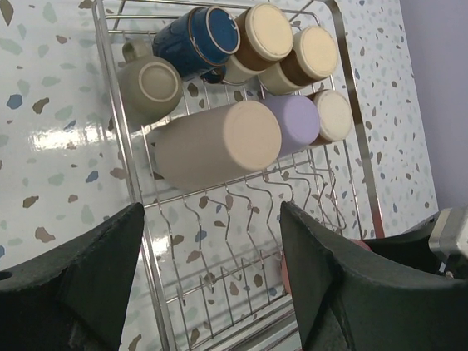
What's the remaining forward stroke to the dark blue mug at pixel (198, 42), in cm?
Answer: About 21.3 centimeters.
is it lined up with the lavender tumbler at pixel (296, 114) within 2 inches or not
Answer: no
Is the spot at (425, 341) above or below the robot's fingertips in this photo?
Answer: In the photo, the spot at (425, 341) is below the robot's fingertips.
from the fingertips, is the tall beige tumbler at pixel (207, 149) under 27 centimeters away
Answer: yes
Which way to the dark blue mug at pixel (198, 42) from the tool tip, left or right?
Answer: Pretty sure it's left.
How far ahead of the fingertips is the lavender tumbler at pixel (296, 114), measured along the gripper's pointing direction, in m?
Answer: 0.169 meters forward.
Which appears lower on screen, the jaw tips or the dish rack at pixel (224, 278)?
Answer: In the camera image, the dish rack at pixel (224, 278) appears lower than the jaw tips.
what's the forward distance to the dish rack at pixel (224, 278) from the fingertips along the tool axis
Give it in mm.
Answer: 80 millimeters more.
